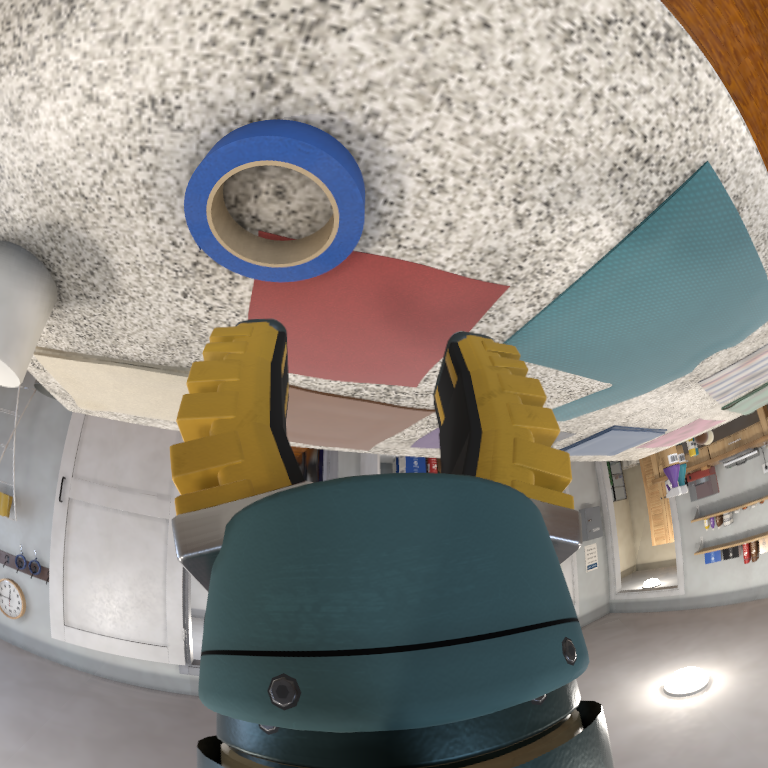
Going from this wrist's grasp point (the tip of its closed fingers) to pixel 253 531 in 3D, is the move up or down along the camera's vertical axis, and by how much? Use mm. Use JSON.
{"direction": "down", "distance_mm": 23}

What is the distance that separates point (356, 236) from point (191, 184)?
10.6 cm

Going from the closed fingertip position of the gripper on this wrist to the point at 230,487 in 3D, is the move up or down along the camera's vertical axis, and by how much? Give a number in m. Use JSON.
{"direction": "down", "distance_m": 0.021}

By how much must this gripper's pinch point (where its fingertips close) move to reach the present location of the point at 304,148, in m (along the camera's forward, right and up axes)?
(0.026, -0.034, 0.117)

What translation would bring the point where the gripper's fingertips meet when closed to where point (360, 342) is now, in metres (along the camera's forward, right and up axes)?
(0.237, -0.018, 0.041)

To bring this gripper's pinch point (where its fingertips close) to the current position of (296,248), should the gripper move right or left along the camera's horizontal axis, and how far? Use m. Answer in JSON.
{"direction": "left", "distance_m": 0.055}

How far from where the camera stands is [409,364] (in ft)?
1.310

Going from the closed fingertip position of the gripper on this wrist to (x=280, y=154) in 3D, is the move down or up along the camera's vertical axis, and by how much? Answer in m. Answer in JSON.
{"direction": "up", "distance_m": 0.115}

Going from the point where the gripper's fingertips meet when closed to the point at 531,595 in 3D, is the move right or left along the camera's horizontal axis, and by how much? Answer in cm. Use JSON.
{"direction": "right", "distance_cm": 2.5}

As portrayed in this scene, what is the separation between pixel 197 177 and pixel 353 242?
0.104 m

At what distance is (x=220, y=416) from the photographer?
72 mm

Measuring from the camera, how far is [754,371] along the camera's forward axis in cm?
43.3

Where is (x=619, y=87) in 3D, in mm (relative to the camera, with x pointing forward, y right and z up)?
(112, 133, 167)

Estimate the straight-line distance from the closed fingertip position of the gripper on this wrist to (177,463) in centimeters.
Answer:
7.0

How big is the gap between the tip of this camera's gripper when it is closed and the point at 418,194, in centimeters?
14.7

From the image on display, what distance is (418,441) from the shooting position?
0.679 m

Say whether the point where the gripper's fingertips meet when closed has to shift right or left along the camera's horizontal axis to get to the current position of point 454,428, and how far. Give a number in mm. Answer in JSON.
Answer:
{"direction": "right", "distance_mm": 27}

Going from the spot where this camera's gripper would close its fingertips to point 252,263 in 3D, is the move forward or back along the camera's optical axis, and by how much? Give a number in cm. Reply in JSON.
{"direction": "forward", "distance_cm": 11.5}

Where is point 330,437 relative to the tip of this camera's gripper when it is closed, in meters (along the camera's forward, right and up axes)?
(0.515, -0.093, -0.101)

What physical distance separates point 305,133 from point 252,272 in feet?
0.349
